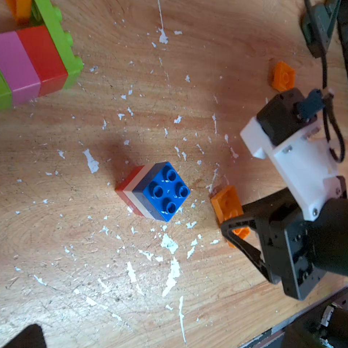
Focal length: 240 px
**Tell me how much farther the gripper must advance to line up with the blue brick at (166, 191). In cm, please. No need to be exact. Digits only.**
10

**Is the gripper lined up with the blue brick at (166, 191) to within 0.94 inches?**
yes

